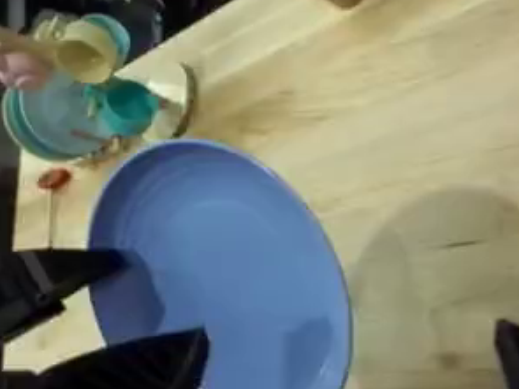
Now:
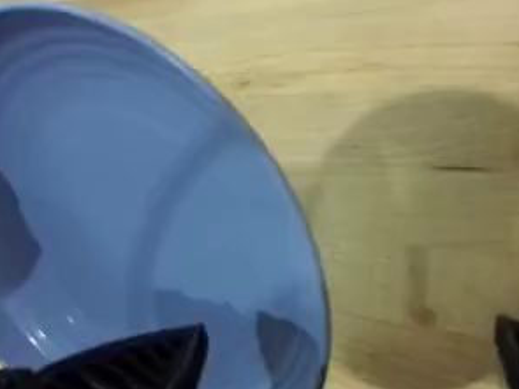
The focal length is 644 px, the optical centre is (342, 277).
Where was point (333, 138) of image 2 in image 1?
[367, 239]
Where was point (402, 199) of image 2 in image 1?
[421, 274]
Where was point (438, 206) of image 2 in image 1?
[448, 274]
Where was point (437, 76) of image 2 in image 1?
[436, 182]
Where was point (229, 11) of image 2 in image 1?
[286, 164]
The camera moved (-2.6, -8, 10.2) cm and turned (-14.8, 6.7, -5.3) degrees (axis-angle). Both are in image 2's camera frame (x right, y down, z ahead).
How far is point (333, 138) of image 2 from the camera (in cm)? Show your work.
In image 1: (367, 239)
Lens distortion: small
With the camera's turn undone = (367, 239) rotated by (14.8, -6.7, 5.3) degrees = (302, 64)
Parallax in y = 64 − 138 = -74 px
Pixels from centre = 64 − 277 = -213 px
Depth = (focal length × move down − pixels from centre × move ahead) ÷ parallax = (644 × (-8) − (-213) × 10.2) ÷ (-74) = (-5152 − (-2172.6)) ÷ (-74) = -2979.4 ÷ (-74) = 40.3 cm
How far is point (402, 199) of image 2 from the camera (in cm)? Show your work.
In image 1: (421, 274)
Lens distortion: small
With the camera's turn undone = (421, 274) rotated by (14.8, -6.7, 5.3) degrees = (354, 108)
Parallax in y = 108 − 199 = -91 px
Pixels from centre = 108 − 277 = -169 px
Depth = (focal length × move down − pixels from centre × move ahead) ÷ parallax = (644 × (-8) − (-169) × 10.2) ÷ (-91) = (-5152 − (-1723.8)) ÷ (-91) = -3428.2 ÷ (-91) = 37.7 cm
